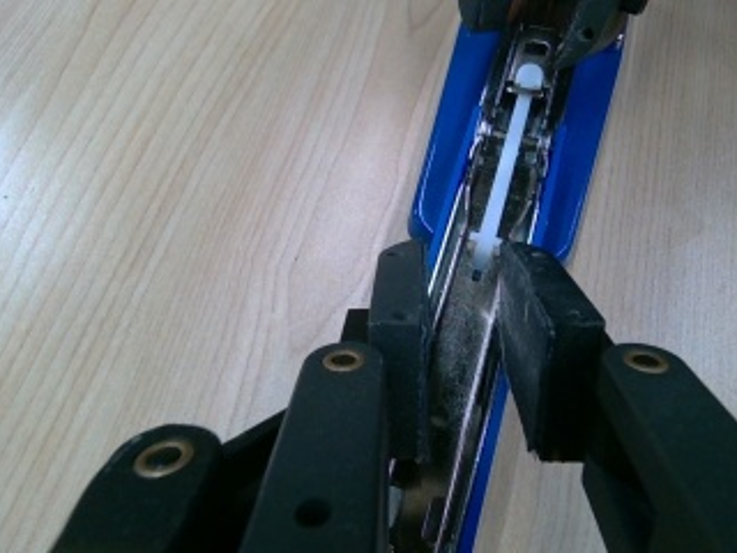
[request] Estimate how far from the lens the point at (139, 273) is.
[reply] About 16.1 cm
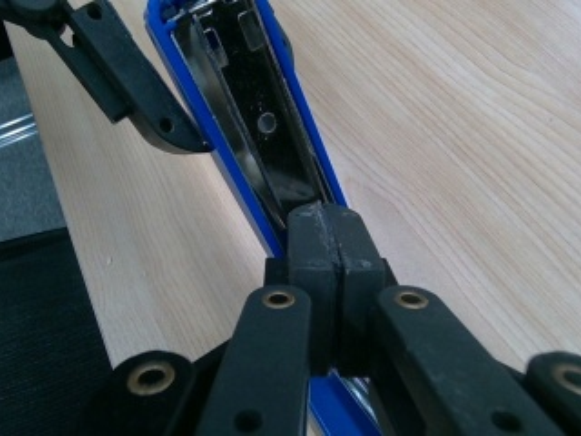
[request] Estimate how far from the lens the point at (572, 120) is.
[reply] About 20.5 cm
